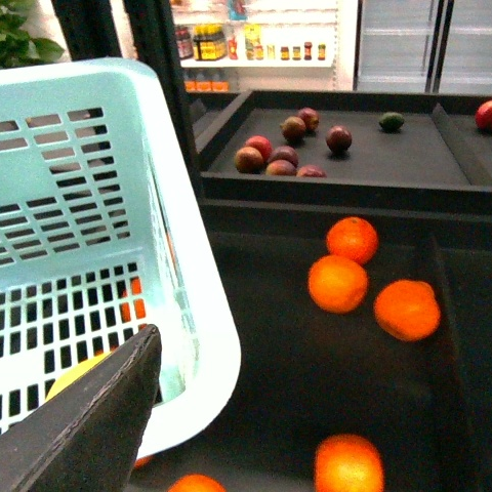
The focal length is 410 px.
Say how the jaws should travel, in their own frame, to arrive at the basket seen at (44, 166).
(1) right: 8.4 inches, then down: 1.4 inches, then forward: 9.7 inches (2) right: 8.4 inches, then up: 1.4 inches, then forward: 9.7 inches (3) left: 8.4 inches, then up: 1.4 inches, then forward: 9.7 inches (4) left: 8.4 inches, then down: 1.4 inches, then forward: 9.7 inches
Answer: 4
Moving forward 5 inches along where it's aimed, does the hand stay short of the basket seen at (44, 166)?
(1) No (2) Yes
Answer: 2
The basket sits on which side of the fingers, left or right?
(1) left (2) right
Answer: 1
